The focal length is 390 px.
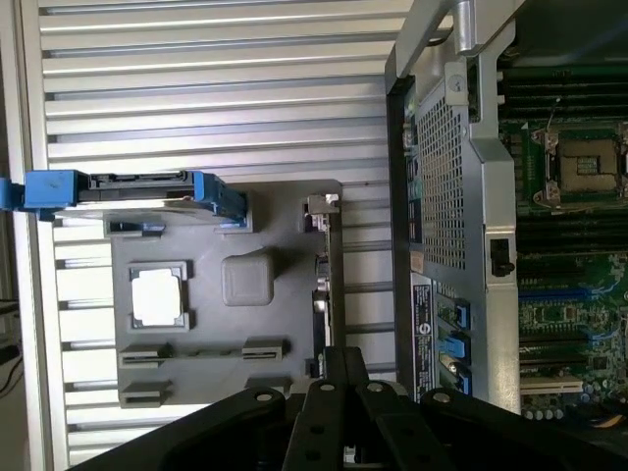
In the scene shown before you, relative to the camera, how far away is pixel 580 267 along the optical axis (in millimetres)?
348

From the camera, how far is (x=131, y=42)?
0.367 m

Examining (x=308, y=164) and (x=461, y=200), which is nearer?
(x=461, y=200)

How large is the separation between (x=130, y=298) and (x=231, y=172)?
15.1 centimetres

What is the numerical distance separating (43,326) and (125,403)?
11.9 centimetres

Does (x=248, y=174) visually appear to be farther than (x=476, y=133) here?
Yes

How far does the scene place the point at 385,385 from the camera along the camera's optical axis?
0.110 m

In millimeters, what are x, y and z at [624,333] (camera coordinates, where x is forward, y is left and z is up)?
(348, -284, -85)

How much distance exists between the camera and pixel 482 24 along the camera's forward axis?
198mm

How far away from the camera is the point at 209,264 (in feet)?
1.190

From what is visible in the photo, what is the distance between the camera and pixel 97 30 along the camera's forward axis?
0.368 m

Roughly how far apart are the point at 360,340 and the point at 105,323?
0.810 feet

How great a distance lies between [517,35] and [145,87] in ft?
1.074

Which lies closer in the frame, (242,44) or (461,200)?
(461,200)

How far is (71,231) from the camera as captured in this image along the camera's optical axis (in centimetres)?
37.0

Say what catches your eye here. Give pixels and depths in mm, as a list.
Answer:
- case wall (447, 178): 252 mm

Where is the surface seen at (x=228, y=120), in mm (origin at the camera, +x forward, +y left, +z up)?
(370, 82, 115)

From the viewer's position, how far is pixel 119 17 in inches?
14.44
